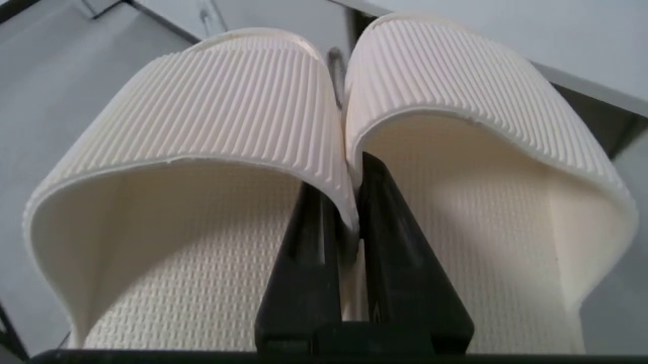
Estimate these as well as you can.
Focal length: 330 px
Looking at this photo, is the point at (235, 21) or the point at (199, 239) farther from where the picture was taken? the point at (235, 21)
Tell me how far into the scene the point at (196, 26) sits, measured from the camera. 1070mm
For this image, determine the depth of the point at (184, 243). 193mm
